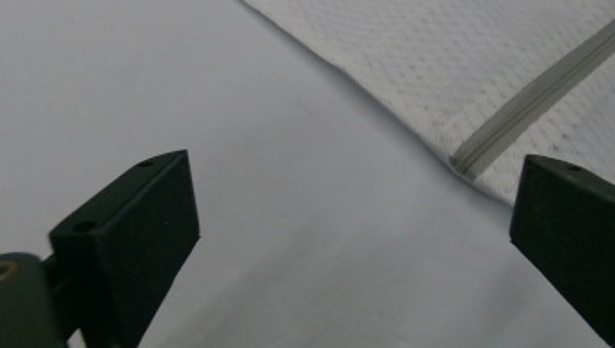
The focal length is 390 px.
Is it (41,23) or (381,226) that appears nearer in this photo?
(381,226)

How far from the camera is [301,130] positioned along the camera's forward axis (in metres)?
0.16

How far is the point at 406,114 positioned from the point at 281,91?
56 millimetres

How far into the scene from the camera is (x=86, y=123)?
0.566 ft

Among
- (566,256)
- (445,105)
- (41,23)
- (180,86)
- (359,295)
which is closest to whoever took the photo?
(566,256)

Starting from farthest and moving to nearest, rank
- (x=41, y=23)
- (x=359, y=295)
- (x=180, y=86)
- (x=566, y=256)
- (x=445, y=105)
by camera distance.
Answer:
(x=41, y=23) → (x=180, y=86) → (x=445, y=105) → (x=359, y=295) → (x=566, y=256)

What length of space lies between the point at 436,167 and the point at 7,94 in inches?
7.67

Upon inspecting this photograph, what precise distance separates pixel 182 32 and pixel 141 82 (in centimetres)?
3.6

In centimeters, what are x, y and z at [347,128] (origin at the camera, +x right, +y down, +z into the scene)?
(1.7, -1.9, 15.9)

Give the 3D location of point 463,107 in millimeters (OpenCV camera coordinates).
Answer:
(62, -26, 150)

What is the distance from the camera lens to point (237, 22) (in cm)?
20.2

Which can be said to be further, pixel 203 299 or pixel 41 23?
pixel 41 23

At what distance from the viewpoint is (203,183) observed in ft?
0.49

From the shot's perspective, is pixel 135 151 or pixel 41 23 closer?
pixel 135 151

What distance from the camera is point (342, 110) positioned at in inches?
6.48

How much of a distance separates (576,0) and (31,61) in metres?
0.27

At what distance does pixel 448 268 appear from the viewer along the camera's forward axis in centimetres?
12.5

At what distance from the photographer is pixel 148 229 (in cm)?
8.0

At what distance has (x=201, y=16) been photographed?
0.21 m

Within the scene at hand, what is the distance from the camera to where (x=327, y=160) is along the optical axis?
15.2cm

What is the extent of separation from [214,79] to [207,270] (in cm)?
9.1

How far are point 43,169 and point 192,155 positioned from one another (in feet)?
0.20

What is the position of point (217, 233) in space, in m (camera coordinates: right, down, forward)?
(-0.032, 0.021, 0.139)
